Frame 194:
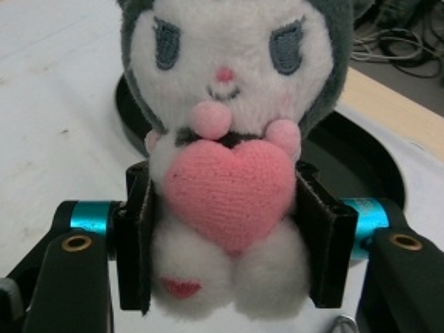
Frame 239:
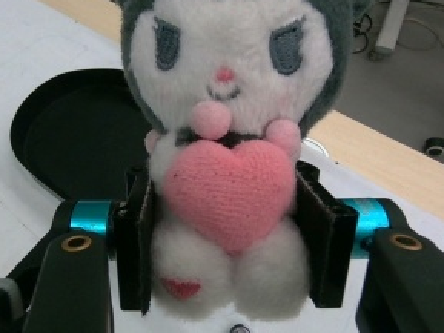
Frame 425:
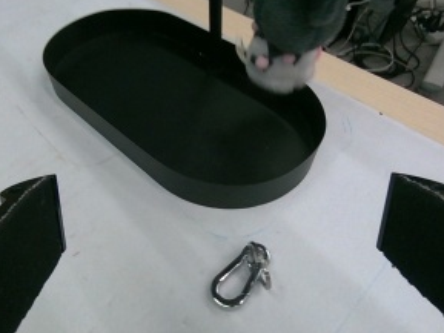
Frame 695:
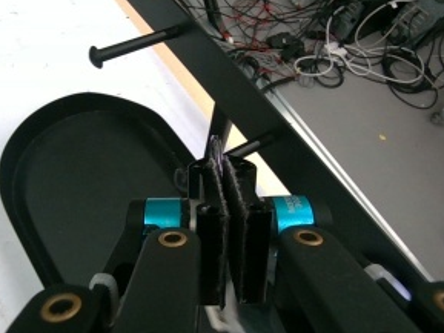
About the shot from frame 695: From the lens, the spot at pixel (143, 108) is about 30.3 cm away.
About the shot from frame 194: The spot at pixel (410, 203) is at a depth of 31.4 cm.
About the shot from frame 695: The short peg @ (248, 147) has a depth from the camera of 12.1 cm.
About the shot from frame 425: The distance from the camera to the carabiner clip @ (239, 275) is 20.9 cm.
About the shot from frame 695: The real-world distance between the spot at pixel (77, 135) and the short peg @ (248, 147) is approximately 24.3 cm.
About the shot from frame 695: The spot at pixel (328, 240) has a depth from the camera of 7.2 cm.
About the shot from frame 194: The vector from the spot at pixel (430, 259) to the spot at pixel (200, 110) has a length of 5.7 cm.
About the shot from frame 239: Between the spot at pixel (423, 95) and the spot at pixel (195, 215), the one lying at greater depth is the spot at pixel (423, 95).
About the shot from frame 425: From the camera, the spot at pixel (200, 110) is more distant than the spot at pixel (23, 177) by 6.1 cm.
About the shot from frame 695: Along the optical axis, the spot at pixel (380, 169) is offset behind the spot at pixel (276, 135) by 107.2 cm.
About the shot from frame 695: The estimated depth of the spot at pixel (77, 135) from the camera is 31.2 cm.
